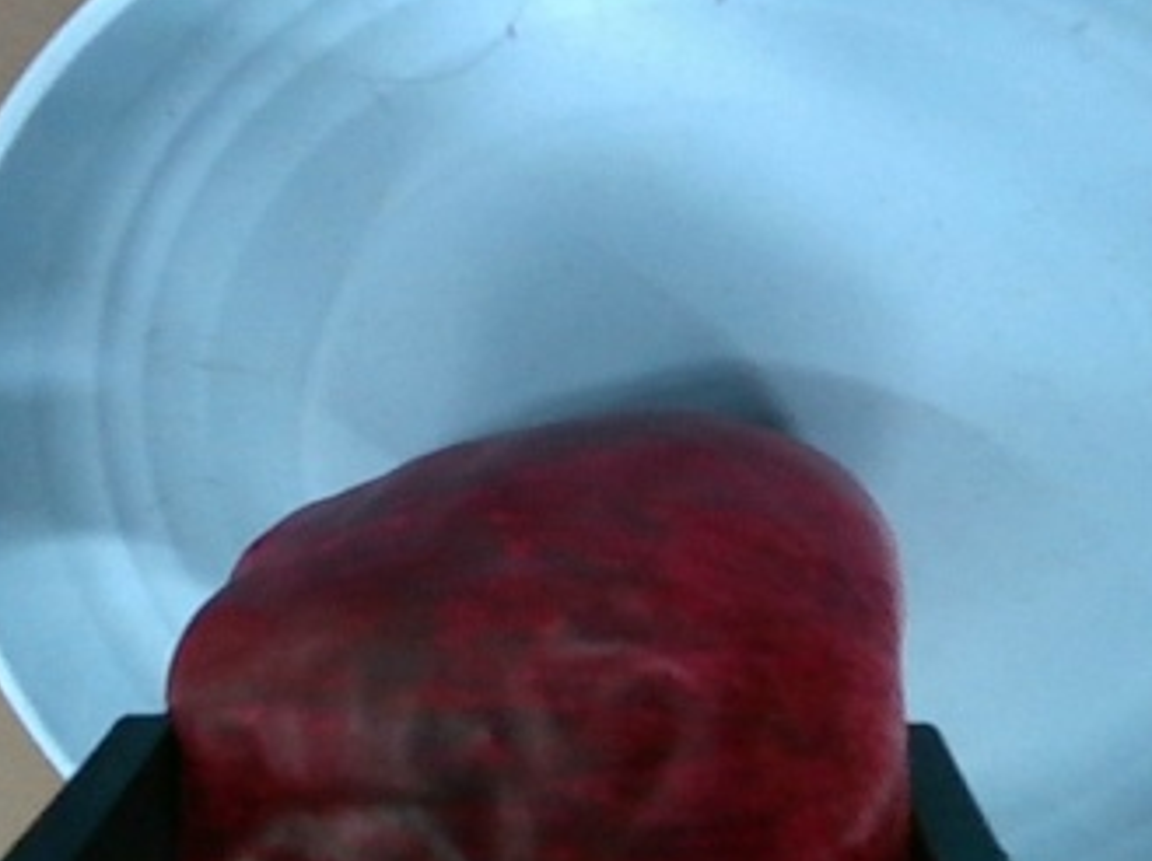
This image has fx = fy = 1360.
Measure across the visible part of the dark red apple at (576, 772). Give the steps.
Actual span ≈ 6.9 cm
Endpoints: (187, 788), (900, 760)
Apparent span = √((900 - 187)² + (788 - 760)²) = 714 px
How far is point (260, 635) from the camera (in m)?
0.132
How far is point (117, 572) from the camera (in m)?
0.191
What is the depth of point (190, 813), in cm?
13.5
